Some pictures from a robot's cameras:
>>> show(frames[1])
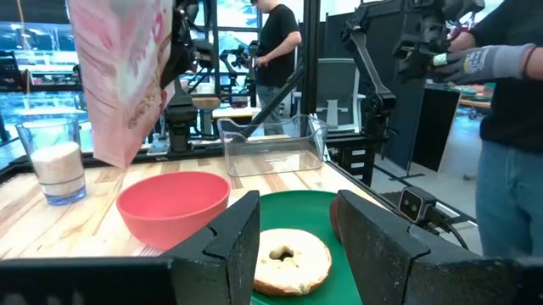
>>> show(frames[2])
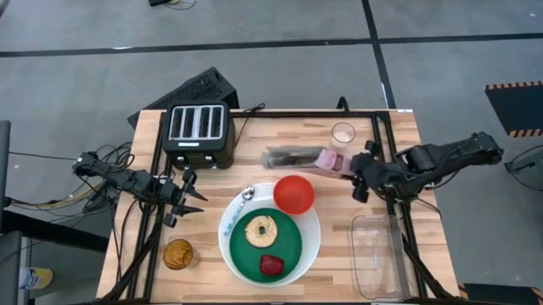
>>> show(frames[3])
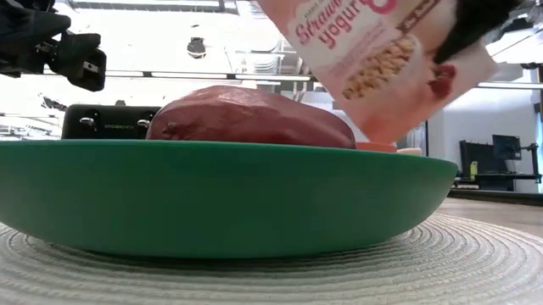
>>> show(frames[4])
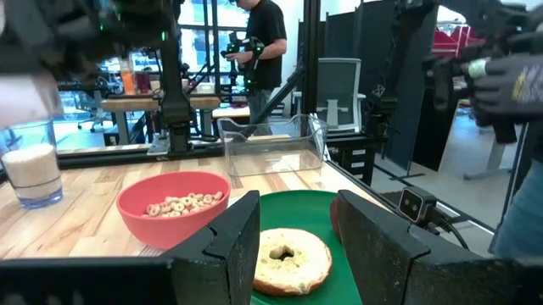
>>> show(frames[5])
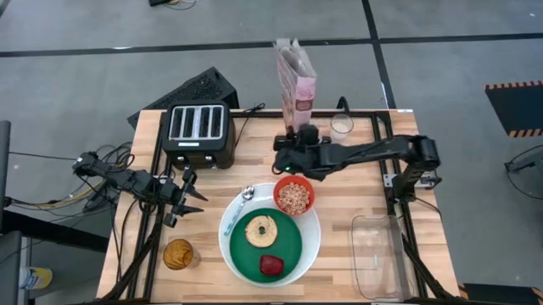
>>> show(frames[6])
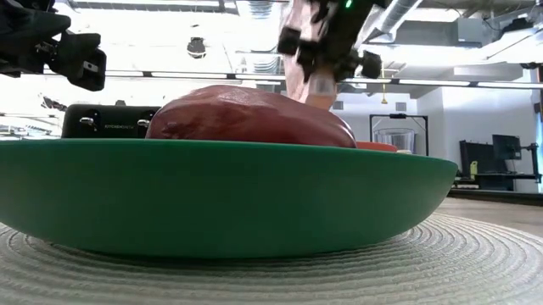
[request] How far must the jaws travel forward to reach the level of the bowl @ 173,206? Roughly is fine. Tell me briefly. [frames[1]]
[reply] 11 inches or so.
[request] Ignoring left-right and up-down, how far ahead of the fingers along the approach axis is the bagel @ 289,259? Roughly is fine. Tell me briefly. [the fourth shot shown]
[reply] The bagel @ 289,259 is 6 inches ahead.
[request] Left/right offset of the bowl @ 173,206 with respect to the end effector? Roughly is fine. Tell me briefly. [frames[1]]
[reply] Maybe 7 inches to the left.
